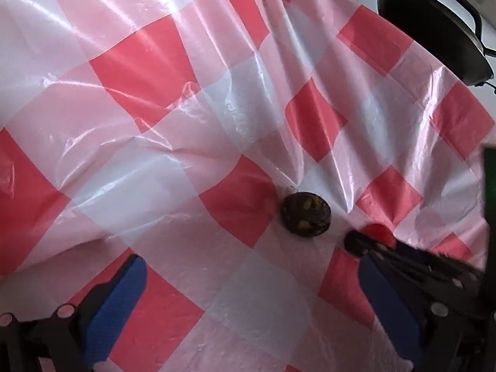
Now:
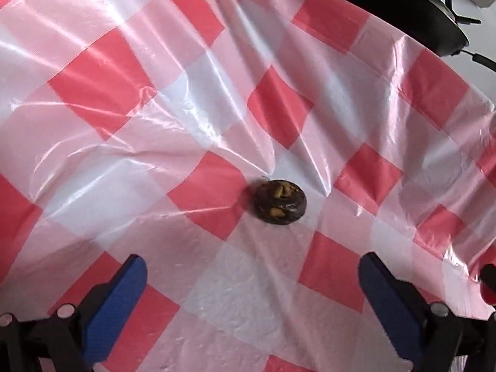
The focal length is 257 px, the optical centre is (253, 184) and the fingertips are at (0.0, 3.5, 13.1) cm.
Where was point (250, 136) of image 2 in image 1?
[284, 145]
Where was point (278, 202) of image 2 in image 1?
[306, 214]
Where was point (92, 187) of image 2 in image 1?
[124, 180]
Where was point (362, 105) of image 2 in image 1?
[394, 128]
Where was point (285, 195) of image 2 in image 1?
[313, 208]
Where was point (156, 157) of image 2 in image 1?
[192, 156]
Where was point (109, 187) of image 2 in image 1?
[141, 182]
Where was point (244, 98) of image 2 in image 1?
[283, 106]
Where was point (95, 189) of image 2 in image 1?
[127, 183]
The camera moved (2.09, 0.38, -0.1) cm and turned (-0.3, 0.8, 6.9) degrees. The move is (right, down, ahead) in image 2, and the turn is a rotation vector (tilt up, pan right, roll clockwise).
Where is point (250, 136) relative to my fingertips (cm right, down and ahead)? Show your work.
Same point in image 1: (284, 145)
Lens distortion: small
With the camera's turn undone = (284, 145) rotated by (0.3, -0.8, -6.9) degrees = (275, 140)
Parallax in x = 275 - 250 = 25 px
Pixels from centre = 275 - 253 = 22 px
Depth = (focal length * move right - pixels from centre * move ahead) / parallax = (257 * 2.09 - 22 * (-0.1)) / 25 = (537.13 - (-2.2)) / 25 = 539.33 / 25 = 21.6 cm
Right of the camera = (x - centre x) * depth / focal length = (250 - 253) * 21.6 / 257 = -0.3 cm
Down from the camera = (y - centre y) * depth / focal length = (136 - 184) * 21.6 / 257 = -4.0 cm
From the fingertips = (right, down, depth) - fingertips = (-0.3, -4.0, 21.6) - (0.0, 3.5, 13.1) = (-0.3, -7.5, 8.5) cm
Between the fingers? no
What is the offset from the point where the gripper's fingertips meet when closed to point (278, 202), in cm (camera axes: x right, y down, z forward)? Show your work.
Same point in image 1: (306, 214)
Lens distortion: small
With the camera's turn undone = (306, 214) rotated by (0.3, -0.8, -6.9) degrees = (305, 206)
Parallax in x = 305 - 278 = 27 px
Pixels from centre = 305 - 253 = 52 px
Depth = (focal length * move right - pixels from centre * move ahead) / parallax = (257 * 2.09 - 52 * (-0.1)) / 27 = (537.13 - (-5.2)) / 27 = 542.33 / 27 = 20.1 cm
Right of the camera = (x - centre x) * depth / focal length = (278 - 253) * 20.1 / 257 = 2.0 cm
Down from the camera = (y - centre y) * depth / focal length = (202 - 184) * 20.1 / 257 = 1.4 cm
From the fingertips = (right, down, depth) - fingertips = (2.0, 1.4, 20.1) - (0.0, 3.5, 13.1) = (2.0, -2.1, 7.0) cm
Between the fingers? no
